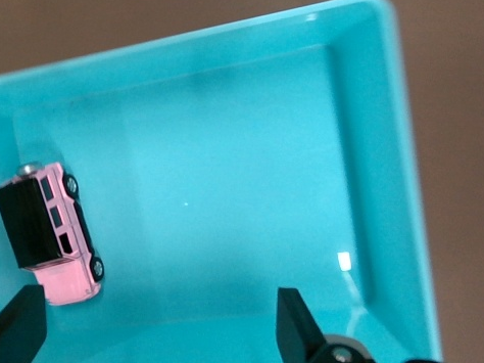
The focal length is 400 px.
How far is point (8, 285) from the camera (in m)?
0.333
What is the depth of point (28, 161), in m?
0.377
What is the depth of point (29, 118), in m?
0.373
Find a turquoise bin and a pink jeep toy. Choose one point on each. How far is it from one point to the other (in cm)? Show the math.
Turquoise bin: pixel (239, 154), depth ≈ 34.2 cm
Pink jeep toy: pixel (41, 212), depth ≈ 33.0 cm
Offset in the image plane ≈ 17.4 cm
Depth offset = 34.2 - 33.0 = 1.2 cm
Total distance = √(offset in the image plane² + depth offset²) = √(17.4² + 1.2²) = 17.4 cm
